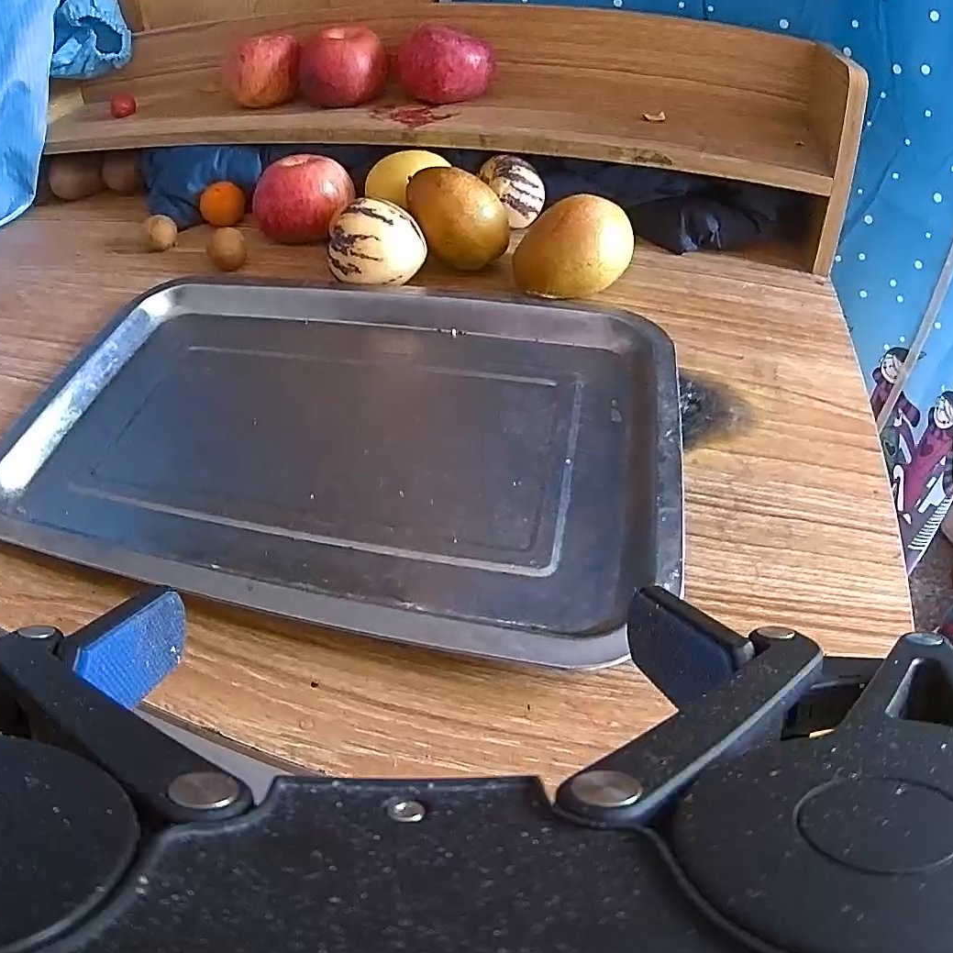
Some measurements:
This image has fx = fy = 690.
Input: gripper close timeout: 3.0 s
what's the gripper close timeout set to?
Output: The gripper close timeout is set to 3.0 s.
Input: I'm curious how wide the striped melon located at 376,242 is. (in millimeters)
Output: 54
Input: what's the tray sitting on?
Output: a wooden tabletop
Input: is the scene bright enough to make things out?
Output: Yes, it's well lit and the objects are easy to make out.
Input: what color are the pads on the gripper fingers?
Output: The finger pads are blue.
